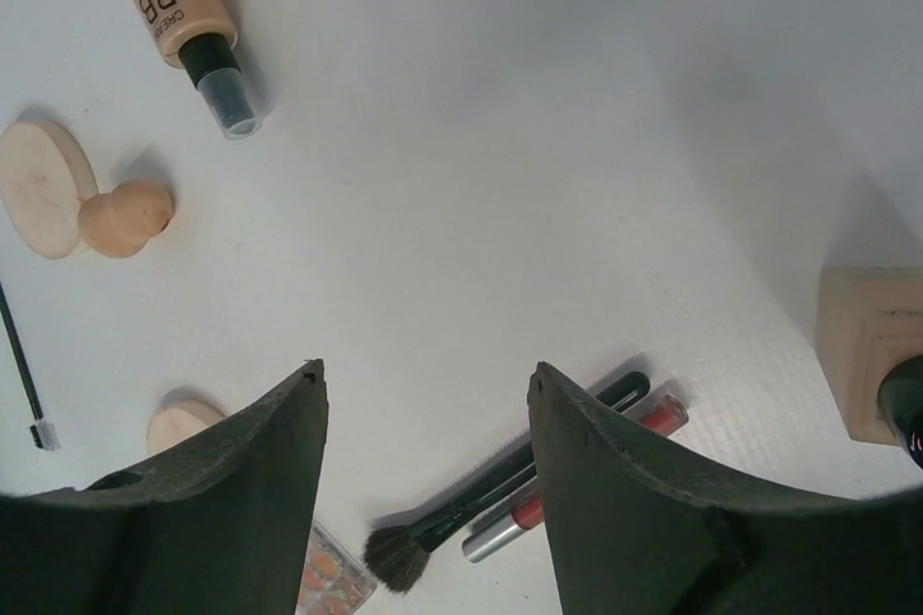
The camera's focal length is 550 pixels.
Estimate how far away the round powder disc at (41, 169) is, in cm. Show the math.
Actual size ≈ 8.6 cm
Endpoints: (25, 120), (70, 254)
Size in pixels = sqrt((70 - 25)^2 + (254 - 120)^2) = 141 px
Distance from the camera = focal length * actual size / size in pixels = 550 * 8.6 / 141 = 33.5 cm
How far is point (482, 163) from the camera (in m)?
0.228
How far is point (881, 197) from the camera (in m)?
0.173
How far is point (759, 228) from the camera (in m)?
0.190
